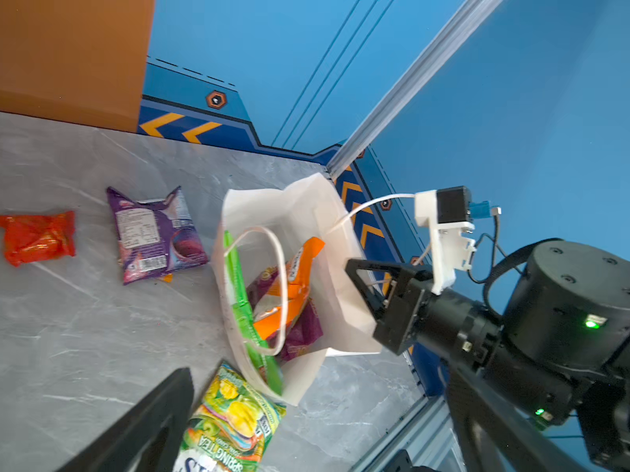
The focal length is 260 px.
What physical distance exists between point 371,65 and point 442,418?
862 mm

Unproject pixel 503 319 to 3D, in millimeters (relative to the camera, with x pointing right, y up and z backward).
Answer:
(146, -60, -201)

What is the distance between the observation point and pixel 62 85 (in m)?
0.456

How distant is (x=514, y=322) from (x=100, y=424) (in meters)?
0.468

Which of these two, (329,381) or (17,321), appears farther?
(329,381)

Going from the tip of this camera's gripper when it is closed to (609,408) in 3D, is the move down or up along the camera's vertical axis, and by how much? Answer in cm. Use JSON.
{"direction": "down", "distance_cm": 5.4}

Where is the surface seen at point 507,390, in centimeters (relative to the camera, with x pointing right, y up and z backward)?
(14.6, -10.9, -19.9)

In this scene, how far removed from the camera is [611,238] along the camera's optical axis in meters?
0.467

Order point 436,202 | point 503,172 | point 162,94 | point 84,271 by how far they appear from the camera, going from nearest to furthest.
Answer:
point 436,202 → point 84,271 → point 162,94 → point 503,172

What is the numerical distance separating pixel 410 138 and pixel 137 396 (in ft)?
2.614

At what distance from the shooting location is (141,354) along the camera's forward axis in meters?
0.397

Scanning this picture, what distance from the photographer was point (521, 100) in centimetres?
55.4

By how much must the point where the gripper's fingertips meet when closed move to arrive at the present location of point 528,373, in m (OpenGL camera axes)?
(0.154, -0.044, -0.096)

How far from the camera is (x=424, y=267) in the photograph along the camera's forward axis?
10.68 inches

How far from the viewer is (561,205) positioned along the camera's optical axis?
1.691 feet

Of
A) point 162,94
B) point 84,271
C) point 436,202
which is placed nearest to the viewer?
point 436,202

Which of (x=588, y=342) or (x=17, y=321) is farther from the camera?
(x=17, y=321)

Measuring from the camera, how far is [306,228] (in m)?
0.366

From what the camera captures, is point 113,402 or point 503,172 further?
point 503,172

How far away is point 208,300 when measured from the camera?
19.12 inches

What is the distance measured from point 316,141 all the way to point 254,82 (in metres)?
0.285

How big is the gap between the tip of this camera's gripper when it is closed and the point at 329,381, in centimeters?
50.8

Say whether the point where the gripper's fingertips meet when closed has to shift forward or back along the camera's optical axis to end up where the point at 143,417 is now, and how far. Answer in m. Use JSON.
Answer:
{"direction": "back", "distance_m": 0.024}

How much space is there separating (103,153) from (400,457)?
0.814m

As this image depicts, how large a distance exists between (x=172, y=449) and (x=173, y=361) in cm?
39.2

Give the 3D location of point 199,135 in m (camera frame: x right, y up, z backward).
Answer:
(-0.279, 0.229, -0.647)

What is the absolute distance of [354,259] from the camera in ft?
1.028
